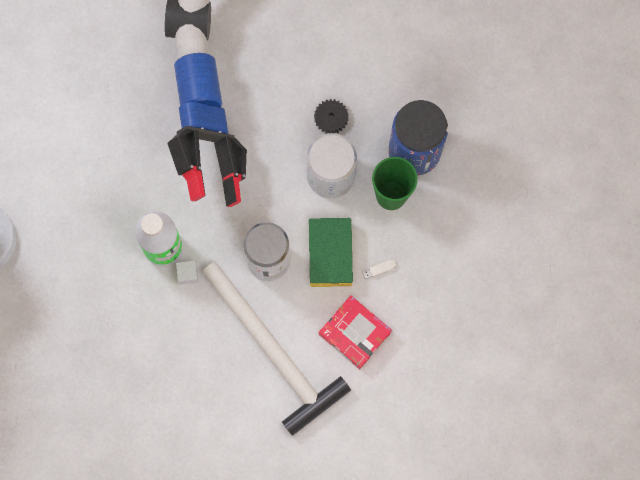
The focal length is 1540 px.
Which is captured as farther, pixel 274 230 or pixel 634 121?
pixel 634 121

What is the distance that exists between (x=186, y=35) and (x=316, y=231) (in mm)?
351

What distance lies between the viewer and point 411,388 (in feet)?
7.513

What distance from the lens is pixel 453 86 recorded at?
2.385 m

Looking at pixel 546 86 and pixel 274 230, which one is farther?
pixel 546 86

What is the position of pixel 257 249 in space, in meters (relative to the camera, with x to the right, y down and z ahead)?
(-0.090, 0.014, 2.207)

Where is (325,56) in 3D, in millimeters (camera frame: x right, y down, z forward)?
(9, -285, 2394)

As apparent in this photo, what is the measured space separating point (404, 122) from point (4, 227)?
61.7 cm

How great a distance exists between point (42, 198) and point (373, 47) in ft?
1.840

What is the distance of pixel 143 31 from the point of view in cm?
240.1

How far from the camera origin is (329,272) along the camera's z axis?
2288 millimetres

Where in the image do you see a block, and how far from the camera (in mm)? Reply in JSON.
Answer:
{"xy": [187, 272], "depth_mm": 2295}

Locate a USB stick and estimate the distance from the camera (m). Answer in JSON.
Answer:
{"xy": [379, 269], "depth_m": 2.317}

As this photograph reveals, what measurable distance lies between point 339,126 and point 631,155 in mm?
451

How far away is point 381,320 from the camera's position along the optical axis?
7.580ft

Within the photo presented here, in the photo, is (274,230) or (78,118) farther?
(78,118)

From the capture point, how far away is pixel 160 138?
2367 mm

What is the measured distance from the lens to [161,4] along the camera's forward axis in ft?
7.909

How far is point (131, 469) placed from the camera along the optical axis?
7.428 ft
